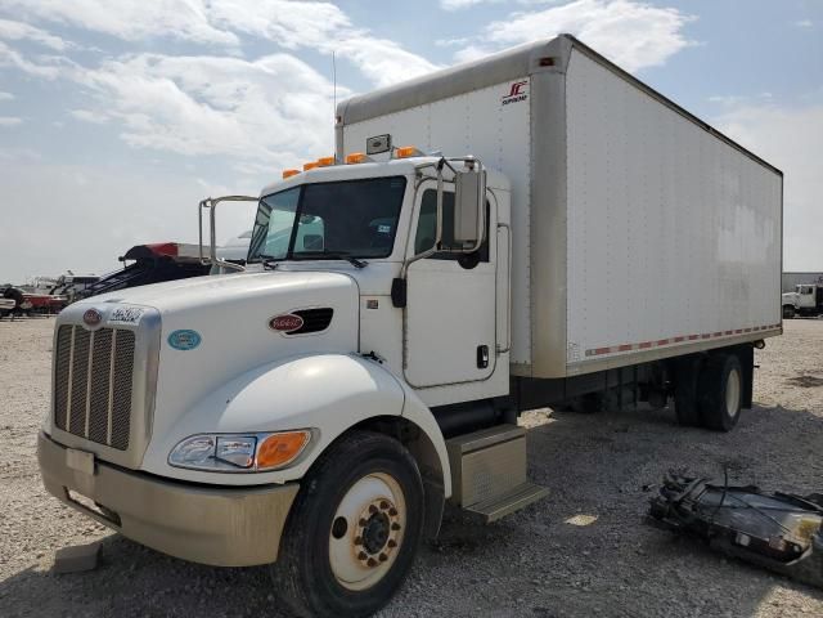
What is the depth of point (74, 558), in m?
3.928
